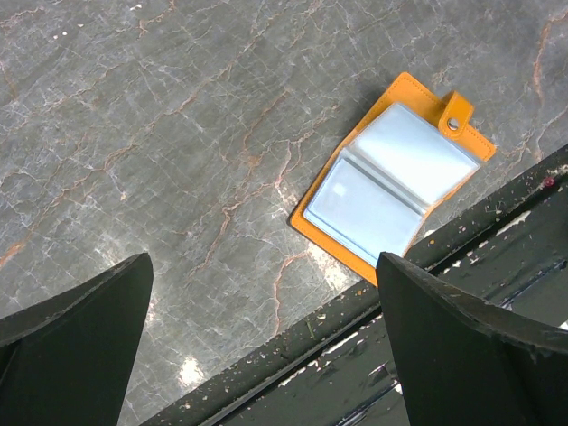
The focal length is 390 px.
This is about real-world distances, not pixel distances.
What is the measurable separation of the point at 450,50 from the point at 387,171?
140 millimetres

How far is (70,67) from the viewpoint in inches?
11.44

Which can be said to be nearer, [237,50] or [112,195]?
[112,195]

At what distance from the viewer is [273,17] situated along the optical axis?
0.329 m

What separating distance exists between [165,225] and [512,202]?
0.338m

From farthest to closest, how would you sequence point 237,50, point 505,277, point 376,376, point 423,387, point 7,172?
point 505,277 > point 376,376 > point 237,50 > point 7,172 > point 423,387

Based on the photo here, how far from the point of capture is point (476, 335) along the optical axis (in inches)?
3.17

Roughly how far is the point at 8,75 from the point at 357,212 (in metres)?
0.289

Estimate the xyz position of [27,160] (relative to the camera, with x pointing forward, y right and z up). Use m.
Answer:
(0.282, -0.191, 0.039)

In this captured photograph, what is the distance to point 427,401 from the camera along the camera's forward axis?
10.5 centimetres

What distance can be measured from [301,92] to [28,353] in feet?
0.981

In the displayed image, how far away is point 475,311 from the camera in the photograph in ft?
0.297

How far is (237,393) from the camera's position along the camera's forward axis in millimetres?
319

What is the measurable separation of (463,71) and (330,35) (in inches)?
5.25

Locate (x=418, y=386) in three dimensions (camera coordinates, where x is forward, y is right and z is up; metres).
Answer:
(0.110, 0.038, -0.049)

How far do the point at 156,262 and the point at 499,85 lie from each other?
35.4cm

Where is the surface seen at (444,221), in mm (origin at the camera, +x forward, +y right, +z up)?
(362, 146, -8)

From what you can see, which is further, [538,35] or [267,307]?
[538,35]

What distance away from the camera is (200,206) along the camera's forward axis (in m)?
0.311

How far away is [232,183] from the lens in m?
0.318

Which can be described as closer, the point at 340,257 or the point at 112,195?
the point at 112,195

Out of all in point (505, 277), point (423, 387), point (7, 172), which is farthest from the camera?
point (505, 277)

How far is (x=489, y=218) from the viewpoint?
15.51 inches
